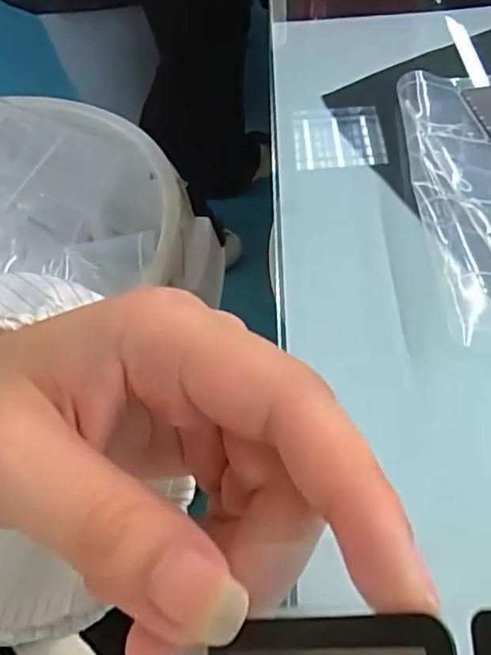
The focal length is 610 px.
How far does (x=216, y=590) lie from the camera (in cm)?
12.2

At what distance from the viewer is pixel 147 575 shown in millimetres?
127

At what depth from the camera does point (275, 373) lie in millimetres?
127

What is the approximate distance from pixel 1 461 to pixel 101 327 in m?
0.033

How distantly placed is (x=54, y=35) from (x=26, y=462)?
1424 millimetres

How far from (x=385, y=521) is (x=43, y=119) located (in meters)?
0.766

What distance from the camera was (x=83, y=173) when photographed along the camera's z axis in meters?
0.772

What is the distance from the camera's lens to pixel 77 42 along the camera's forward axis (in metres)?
1.317

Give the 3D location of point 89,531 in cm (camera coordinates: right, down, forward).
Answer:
(-2.9, 3.9, 13.0)

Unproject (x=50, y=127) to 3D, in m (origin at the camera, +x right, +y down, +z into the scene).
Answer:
(-0.238, -0.248, 0.758)

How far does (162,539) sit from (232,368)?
0.035 m

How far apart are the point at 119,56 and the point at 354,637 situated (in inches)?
54.40

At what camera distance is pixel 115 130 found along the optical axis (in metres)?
0.745

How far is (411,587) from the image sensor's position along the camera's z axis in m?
0.106

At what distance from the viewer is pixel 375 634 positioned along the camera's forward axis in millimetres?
106

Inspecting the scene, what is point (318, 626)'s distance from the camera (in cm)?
11.4

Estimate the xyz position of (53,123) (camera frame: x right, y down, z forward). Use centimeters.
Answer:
(-23.4, -25.3, 75.5)

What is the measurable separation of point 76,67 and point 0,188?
0.723 metres
